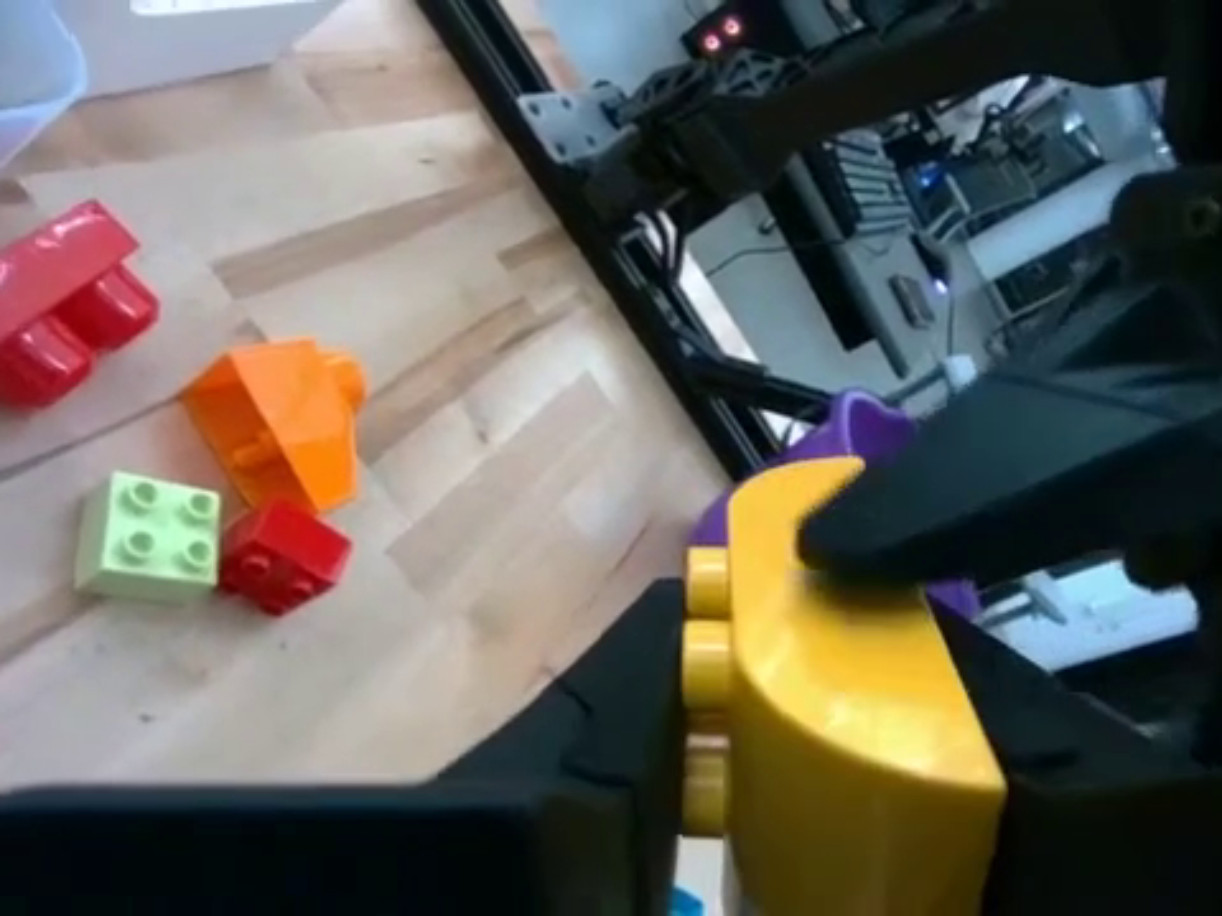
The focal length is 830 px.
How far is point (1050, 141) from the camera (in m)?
2.496
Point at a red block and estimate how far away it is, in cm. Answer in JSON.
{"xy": [21, 301], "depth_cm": 22.8}
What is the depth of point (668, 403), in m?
0.590
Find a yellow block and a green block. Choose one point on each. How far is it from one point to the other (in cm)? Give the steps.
Yellow block: pixel (833, 667), depth: about 7.0 cm
Green block: pixel (166, 538), depth: about 24.5 cm
Difference in the image plane: about 16.9 cm
Depth difference = 24.5 - 7.0 = 17.5 cm
Total distance = sqrt(difference in the image plane^2 + depth difference^2) = sqrt(16.9^2 + 17.5^2) = 24.3 cm
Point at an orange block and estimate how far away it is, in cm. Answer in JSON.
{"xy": [291, 421], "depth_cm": 28.5}
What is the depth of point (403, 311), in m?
0.402
